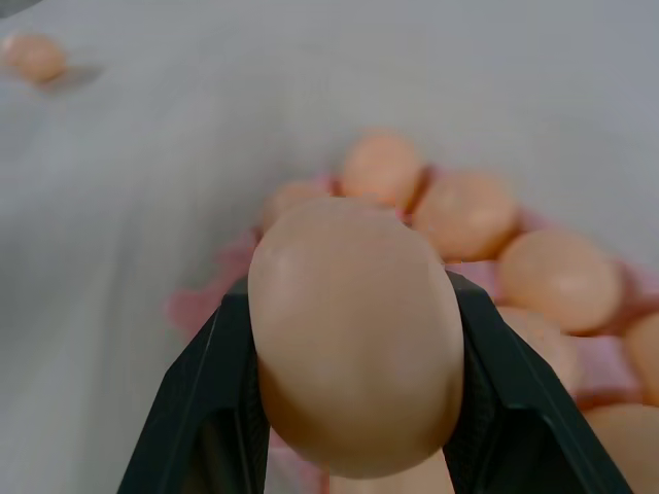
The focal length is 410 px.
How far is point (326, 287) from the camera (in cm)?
6.6
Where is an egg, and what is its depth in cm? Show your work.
Position in the image: (355, 313)
Edges: (257, 349), (460, 324)
Span in pixels = sqrt((460 - 257)^2 + (349 - 324)^2) = 205 px
Physical span ≈ 3.4 cm
Distance = focal length * physical span / span in pixels = 410 * 3.4 / 205 = 6.8 cm
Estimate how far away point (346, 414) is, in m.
0.062
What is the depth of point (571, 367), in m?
0.133
